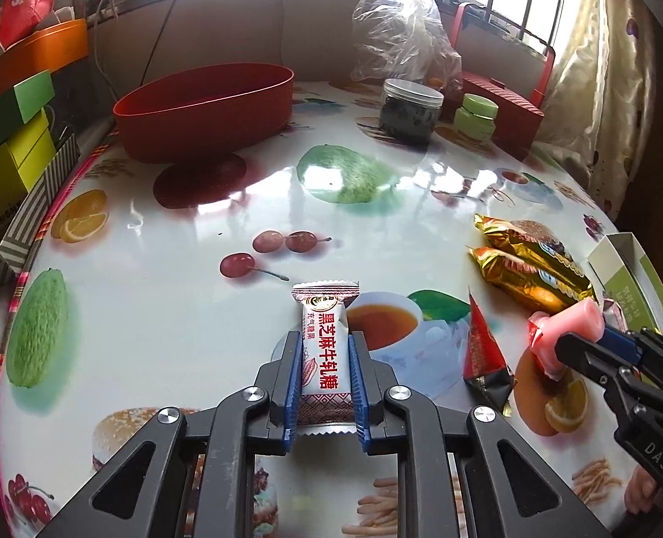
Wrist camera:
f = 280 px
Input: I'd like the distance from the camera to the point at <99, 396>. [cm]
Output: 9.4
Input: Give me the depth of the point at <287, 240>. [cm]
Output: 17.2
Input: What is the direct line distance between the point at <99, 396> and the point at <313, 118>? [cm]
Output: 33.1
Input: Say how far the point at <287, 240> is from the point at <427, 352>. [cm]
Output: 10.6
